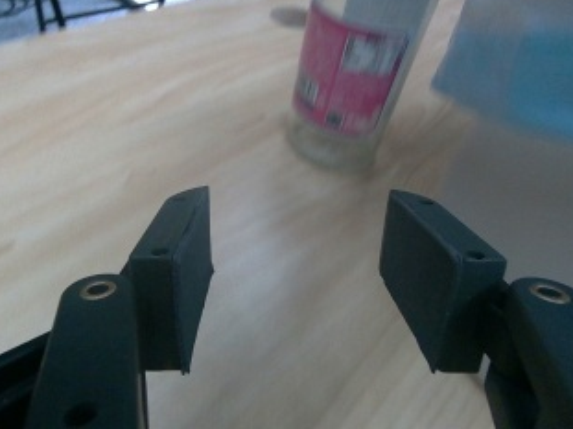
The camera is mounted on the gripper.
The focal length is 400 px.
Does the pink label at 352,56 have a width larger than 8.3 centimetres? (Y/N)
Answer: N.
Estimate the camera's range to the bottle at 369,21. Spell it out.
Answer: Nineteen centimetres.
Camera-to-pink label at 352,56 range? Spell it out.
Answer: Twenty centimetres.
